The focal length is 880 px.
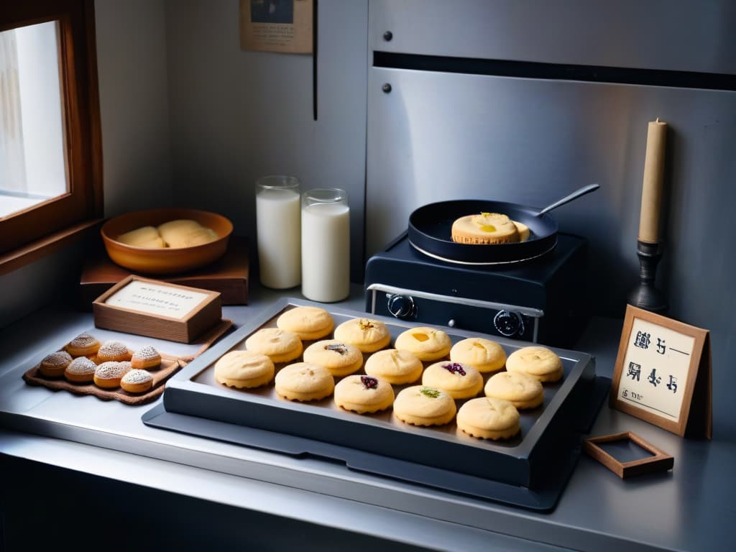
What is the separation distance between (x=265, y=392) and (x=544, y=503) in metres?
0.47

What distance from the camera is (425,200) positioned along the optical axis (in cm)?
200

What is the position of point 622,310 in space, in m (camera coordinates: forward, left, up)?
(1.90, -0.55, -0.08)

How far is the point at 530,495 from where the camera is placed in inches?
48.7

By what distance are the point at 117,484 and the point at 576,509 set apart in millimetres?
712

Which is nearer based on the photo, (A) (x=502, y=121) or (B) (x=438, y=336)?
(B) (x=438, y=336)

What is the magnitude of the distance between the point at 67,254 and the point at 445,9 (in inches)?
38.1

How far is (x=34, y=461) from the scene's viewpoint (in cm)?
141

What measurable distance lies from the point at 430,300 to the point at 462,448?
18.1 inches

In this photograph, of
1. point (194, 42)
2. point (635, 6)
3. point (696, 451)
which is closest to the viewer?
point (696, 451)

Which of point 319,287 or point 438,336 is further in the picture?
point 319,287

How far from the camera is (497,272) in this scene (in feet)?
5.32

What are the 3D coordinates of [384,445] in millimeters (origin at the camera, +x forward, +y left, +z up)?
(1312, -24, -255)

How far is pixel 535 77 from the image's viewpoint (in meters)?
1.84

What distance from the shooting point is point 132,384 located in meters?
1.50

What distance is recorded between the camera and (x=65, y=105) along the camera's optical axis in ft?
6.05

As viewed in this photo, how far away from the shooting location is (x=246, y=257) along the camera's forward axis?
1973 mm

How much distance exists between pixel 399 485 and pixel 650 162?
33.4 inches

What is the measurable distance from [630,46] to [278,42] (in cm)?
78

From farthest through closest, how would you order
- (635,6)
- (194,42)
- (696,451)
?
1. (194,42)
2. (635,6)
3. (696,451)

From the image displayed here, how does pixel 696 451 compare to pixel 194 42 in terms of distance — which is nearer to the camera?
pixel 696 451

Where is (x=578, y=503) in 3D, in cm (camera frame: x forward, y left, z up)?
(125, -30, -32)

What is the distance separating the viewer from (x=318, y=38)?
1987 millimetres
